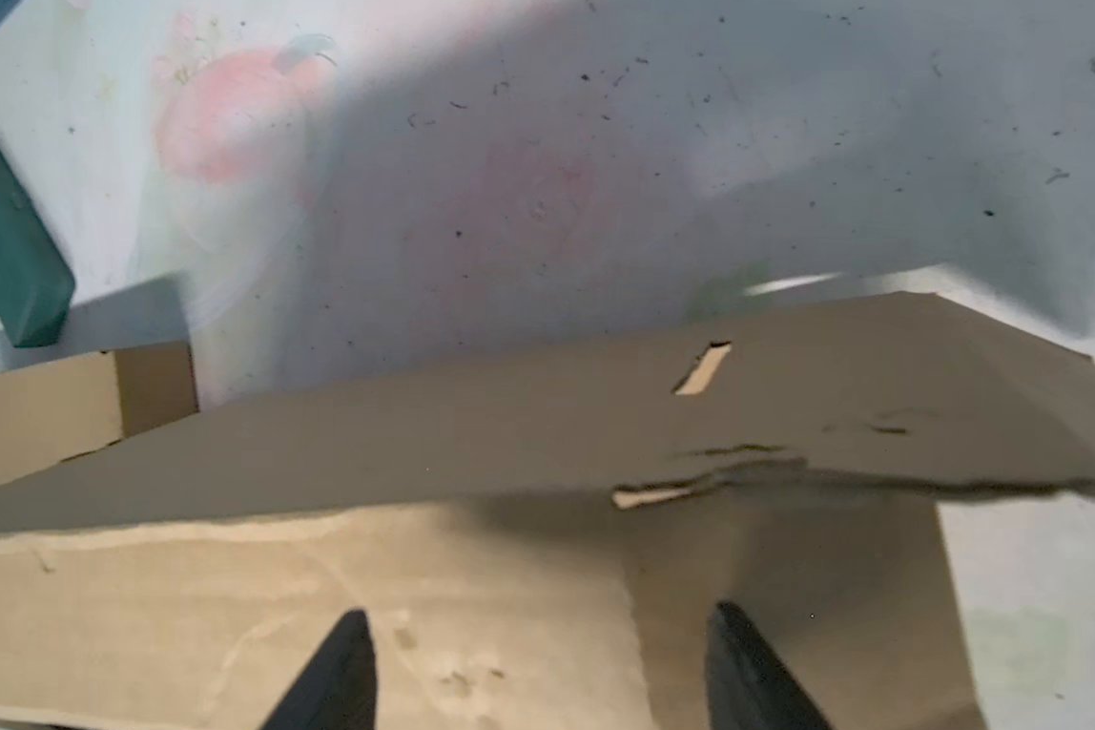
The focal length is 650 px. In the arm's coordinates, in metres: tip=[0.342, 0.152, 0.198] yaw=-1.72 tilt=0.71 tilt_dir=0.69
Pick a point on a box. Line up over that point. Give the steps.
Box: pixel (156, 558)
Going straight down, the gripper lands at: (548, 620)
Offset right in the picture: about -0.095 m
Offset up in the picture: about -0.009 m (measured parallel to the ground, though from here the point appears above the landing spot)
Picture right, in the arm's axes = (cos(yaw), sin(yaw)) = (cos(-1.72), sin(-1.72)) = (-0.149, -0.989)
Picture up, in the arm's axes = (-sin(yaw), cos(yaw)) = (0.989, -0.149)
Move = offset right * picture right + offset up * picture up = -0.095 * (-0.149, -0.989) + (-0.009) * (0.989, -0.149) = (0.005, 0.095) m
Target = tip + move = (0.342, 0.152) + (0.005, 0.095) = (0.347, 0.247) m
Length of the move = sqrt(0.005^2 + 0.095^2) = 0.095 m
Lined up already (within 0.02 m)? 0.095 >= 0.02, so no
